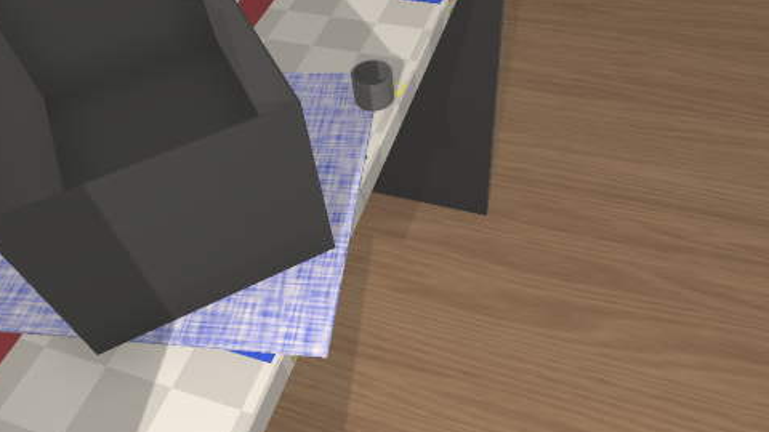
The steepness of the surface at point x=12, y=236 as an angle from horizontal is 90°.
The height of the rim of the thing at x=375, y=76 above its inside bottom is 2.0 cm.
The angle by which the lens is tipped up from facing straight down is 38°.
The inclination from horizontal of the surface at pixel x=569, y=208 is 0°.
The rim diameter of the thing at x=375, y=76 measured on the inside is 3.0 cm.
